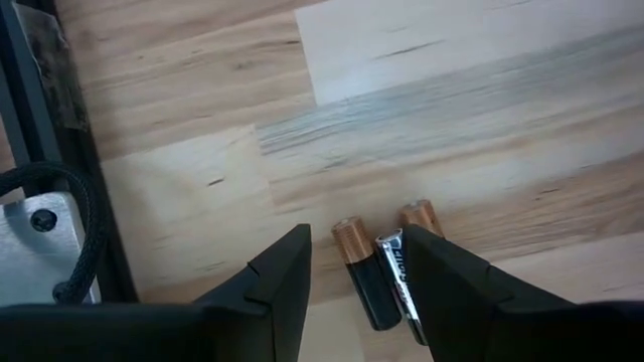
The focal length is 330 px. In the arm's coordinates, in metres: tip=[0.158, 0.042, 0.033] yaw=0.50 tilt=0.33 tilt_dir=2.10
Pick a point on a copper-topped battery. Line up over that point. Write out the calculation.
Copper-topped battery: pixel (417, 212)
Where the gripper would land: (350, 229)
Error right in the picture ≈ 0.027 m
Error up in the picture ≈ 0.008 m
Picture right, in the arm's axes = (cos(yaw), sin(yaw)) = (cos(0.50), sin(0.50)) = (0.878, 0.479)
Picture up, in the arm's axes = (-sin(yaw), cos(yaw)) = (-0.479, 0.878)
Move = error right · picture right + error up · picture up = 0.027 · (0.878, 0.479) + 0.008 · (-0.479, 0.878) = (0.020, 0.020) m
New position = tip + move = (0.158, 0.042) + (0.020, 0.020) = (0.178, 0.062) m
Length of the move = √(0.020² + 0.020²) = 0.028 m
Lined up before moving (within 0.02 m)? 0.028 ≥ 0.02, so no
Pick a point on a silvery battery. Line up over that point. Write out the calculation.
Silvery battery: pixel (387, 241)
Where the gripper would land: (350, 229)
Error right in the picture ≈ 0.015 m
Error up in the picture ≈ -0.005 m
Picture right, in the arm's axes = (cos(yaw), sin(yaw)) = (cos(0.50), sin(0.50)) = (0.878, 0.479)
Picture up, in the arm's axes = (-sin(yaw), cos(yaw)) = (-0.479, 0.878)
Move = error right · picture right + error up · picture up = 0.015 · (0.878, 0.479) + (-0.005) · (-0.479, 0.878) = (0.016, 0.003) m
New position = tip + move = (0.158, 0.042) + (0.016, 0.003) = (0.174, 0.045) m
Length of the move = √(0.016² + 0.003²) = 0.016 m
Lined up before moving (within 0.02 m)? 0.016 < 0.02, so yes
